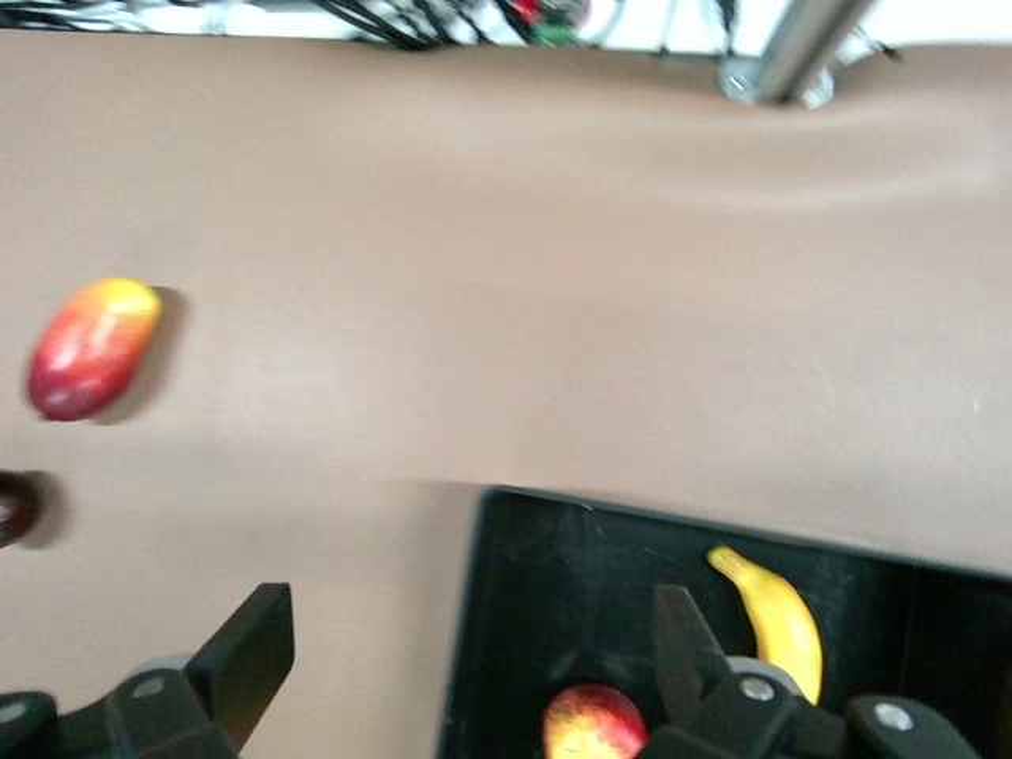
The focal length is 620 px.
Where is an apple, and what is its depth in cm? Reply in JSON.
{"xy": [593, 725], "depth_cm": 38.0}
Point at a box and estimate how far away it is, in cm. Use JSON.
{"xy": [538, 601], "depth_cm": 44.9}
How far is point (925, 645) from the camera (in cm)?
41.4
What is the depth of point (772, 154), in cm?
46.4
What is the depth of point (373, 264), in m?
0.48
